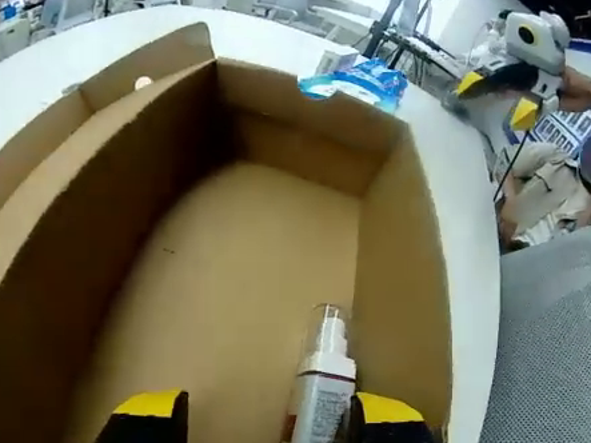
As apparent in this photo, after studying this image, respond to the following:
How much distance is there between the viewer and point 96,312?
0.116 metres

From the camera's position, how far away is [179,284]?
6.07 inches

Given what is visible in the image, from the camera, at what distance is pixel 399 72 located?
421 millimetres

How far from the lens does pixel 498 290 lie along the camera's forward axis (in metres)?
0.252

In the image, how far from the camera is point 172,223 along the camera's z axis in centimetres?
18.0

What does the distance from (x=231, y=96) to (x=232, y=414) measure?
0.208 meters

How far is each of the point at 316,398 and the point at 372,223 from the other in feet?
0.422

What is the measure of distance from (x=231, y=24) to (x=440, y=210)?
67.6 centimetres

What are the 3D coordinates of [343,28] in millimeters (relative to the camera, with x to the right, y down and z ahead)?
(399, -1509, 1787)

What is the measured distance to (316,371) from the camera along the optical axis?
0.397 feet

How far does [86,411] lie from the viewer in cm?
9.0

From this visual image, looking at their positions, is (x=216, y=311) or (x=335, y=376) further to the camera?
(x=216, y=311)

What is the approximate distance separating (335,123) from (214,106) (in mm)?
92

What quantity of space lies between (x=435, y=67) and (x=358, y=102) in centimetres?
79.7

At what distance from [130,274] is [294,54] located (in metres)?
0.537

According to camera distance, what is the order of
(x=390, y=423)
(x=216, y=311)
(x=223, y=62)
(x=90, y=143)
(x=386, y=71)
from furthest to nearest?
1. (x=386, y=71)
2. (x=223, y=62)
3. (x=216, y=311)
4. (x=90, y=143)
5. (x=390, y=423)

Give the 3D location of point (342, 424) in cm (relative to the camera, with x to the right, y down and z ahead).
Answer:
(2.4, 9.3, 10.5)

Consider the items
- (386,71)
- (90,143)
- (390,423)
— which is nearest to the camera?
(390,423)

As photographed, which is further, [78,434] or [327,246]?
[327,246]

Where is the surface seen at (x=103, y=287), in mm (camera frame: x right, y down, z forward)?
(-101, 32, 120)

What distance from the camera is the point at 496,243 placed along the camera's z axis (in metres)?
0.309

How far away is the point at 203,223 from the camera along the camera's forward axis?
18.7cm

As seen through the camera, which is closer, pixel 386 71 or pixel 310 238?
pixel 310 238
